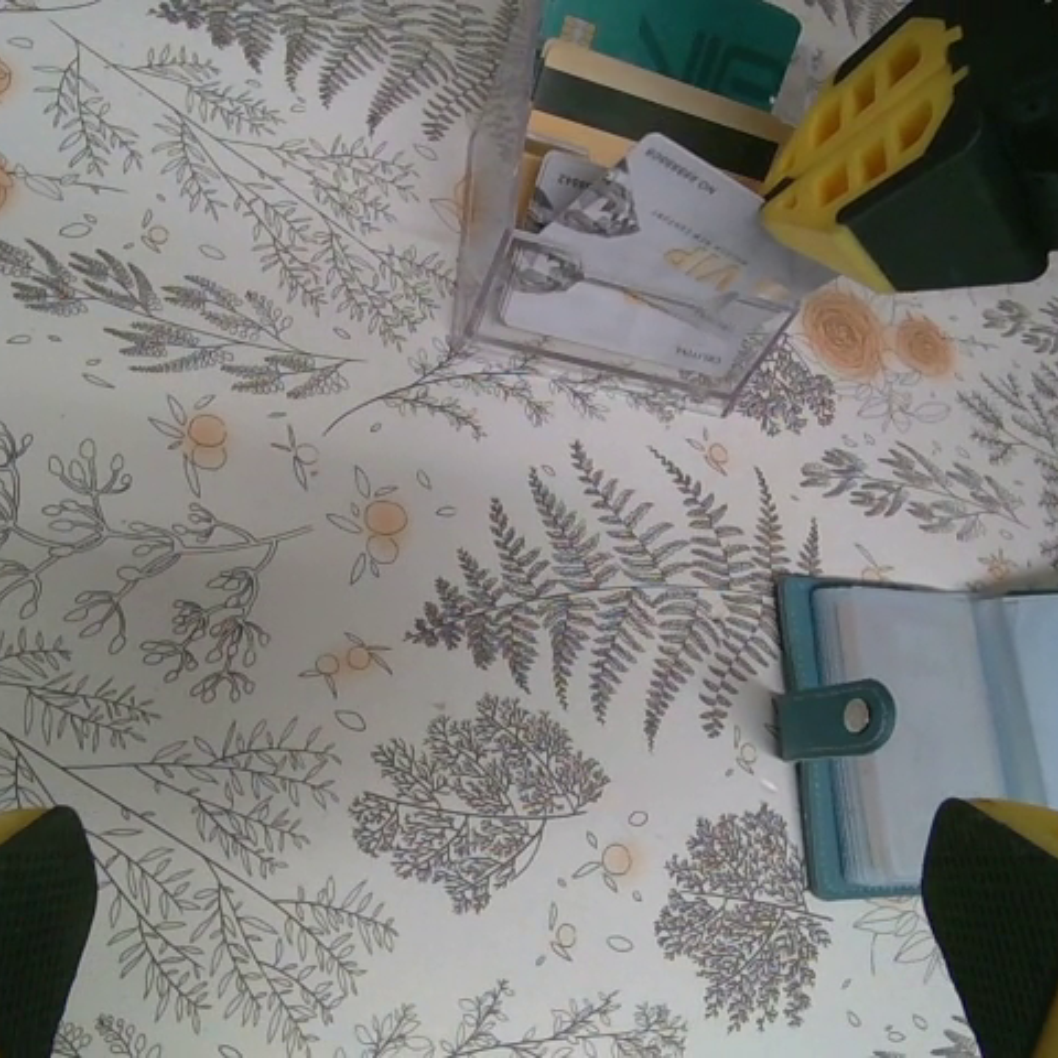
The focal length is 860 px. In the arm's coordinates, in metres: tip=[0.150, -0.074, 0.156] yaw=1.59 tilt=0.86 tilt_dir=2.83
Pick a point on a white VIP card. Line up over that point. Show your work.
White VIP card: at (671, 230)
Going straight down, the gripper lands at: (310, 842)
Gap right in the picture ~ 0.091 m
Gap up in the picture ~ 0.173 m
Picture right, in the arm's axes = (cos(yaw), sin(yaw)) = (cos(1.59), sin(1.59)) = (-0.019, 1.000)
Picture up, in the arm's axes = (-sin(yaw), cos(yaw)) = (-1.000, -0.019)
Move = gap right * picture right + gap up * picture up = 0.091 * (-0.019, 1.000) + 0.173 * (-1.000, -0.019) = (-0.175, 0.088) m
Target = tip + move = (0.150, -0.074) + (-0.175, 0.088) = (-0.025, 0.014) m
Length of the move = sqrt((-0.175)**2 + 0.088**2) = 0.196 m
Lined up before moving (within 0.02 m)? 0.196 >= 0.02, so no
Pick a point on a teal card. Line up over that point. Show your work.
Teal card: at (719, 45)
Going straight down, the gripper lands at: (310, 842)
Gap right in the picture ~ 0.113 m
Gap up in the picture ~ 0.250 m
Picture right, in the arm's axes = (cos(yaw), sin(yaw)) = (cos(1.59), sin(1.59)) = (-0.019, 1.000)
Picture up, in the arm's axes = (-sin(yaw), cos(yaw)) = (-1.000, -0.019)
Move = gap right * picture right + gap up * picture up = 0.113 * (-0.019, 1.000) + 0.250 * (-1.000, -0.019) = (-0.252, 0.108) m
Target = tip + move = (0.150, -0.074) + (-0.252, 0.108) = (-0.102, 0.034) m
Length of the move = sqrt((-0.252)**2 + 0.108**2) = 0.274 m
Lined up before moving (within 0.02 m)? 0.274 >= 0.02, so no
